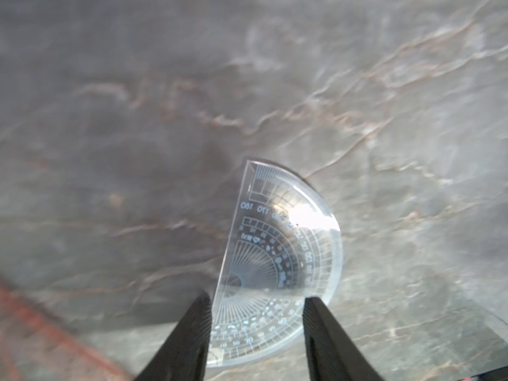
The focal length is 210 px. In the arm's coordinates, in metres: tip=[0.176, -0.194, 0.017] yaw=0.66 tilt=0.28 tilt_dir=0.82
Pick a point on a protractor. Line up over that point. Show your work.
Protractor: pixel (276, 257)
Where the gripper would land: (249, 296)
Gap right in the picture ≈ 0.013 m
Gap up in the picture ≈ 0.019 m
Picture right, in the arm's axes = (cos(yaw), sin(yaw)) = (cos(0.66), sin(0.66)) = (0.790, 0.613)
Picture up, in the arm's axes = (-sin(yaw), cos(yaw)) = (-0.613, 0.790)
Move = gap right * picture right + gap up * picture up = 0.013 * (0.790, 0.613) + 0.019 * (-0.613, 0.790) = (-0.001, 0.023) m
New position = tip + move = (0.176, -0.194) + (-0.001, 0.023) = (0.175, -0.171) m
Length of the move = sqrt((-0.001)^2 + 0.023^2) = 0.023 m
Already lined up (within 0.02 m)? 0.023 >= 0.02, so no
